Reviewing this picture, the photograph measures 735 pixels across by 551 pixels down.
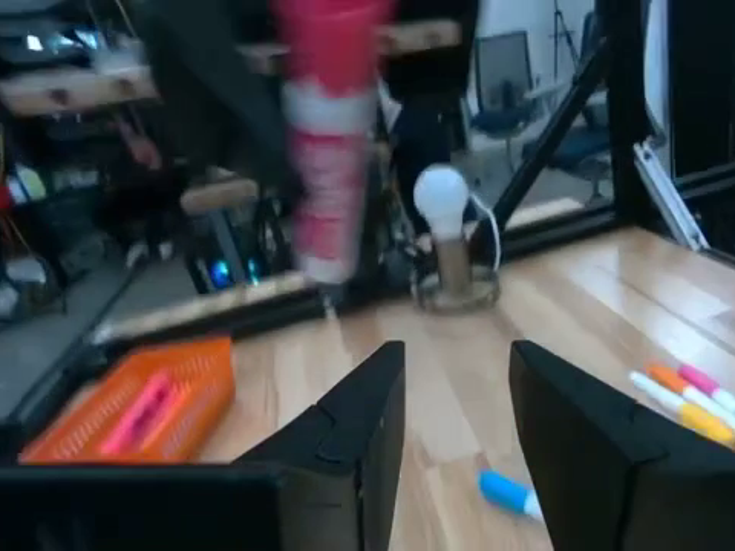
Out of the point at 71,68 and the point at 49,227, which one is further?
the point at 49,227

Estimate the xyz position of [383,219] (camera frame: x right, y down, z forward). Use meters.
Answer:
(0.021, -0.066, 0.591)

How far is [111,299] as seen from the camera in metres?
3.769

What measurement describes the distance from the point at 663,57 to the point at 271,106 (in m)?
3.309

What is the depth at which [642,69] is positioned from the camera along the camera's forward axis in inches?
21.61

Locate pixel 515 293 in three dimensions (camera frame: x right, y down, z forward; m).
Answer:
(0.168, 0.020, 0.549)

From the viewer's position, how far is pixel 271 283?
0.769 m

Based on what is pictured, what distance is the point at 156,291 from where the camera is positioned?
3.644m

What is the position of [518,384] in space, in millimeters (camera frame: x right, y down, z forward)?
(30, 22, 97)

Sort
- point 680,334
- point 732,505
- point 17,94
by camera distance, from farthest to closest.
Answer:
point 680,334 > point 17,94 > point 732,505

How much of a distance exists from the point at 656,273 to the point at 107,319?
3514 mm

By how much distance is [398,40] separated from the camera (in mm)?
204

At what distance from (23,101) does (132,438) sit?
1.151 feet

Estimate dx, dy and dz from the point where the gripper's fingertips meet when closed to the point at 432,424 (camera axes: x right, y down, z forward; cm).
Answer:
(3.1, 9.8, 28.0)

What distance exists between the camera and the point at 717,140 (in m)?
2.578

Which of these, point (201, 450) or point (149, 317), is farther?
point (149, 317)

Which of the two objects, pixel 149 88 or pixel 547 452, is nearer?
pixel 547 452

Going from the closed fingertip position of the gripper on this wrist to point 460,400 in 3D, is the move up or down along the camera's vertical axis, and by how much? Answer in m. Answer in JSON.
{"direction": "down", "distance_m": 0.084}

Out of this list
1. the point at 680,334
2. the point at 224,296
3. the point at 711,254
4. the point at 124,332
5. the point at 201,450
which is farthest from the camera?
the point at 224,296

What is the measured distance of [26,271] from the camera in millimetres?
3865

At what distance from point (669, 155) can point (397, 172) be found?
8.691 feet

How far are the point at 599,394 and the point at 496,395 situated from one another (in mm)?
340

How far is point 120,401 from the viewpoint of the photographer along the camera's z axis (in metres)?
0.491

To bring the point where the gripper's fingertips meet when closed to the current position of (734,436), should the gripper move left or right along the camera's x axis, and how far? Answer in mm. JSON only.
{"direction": "right", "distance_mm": 209}

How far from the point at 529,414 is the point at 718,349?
0.377m

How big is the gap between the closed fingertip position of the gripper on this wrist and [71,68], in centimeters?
16.6

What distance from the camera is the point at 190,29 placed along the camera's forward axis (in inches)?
6.33
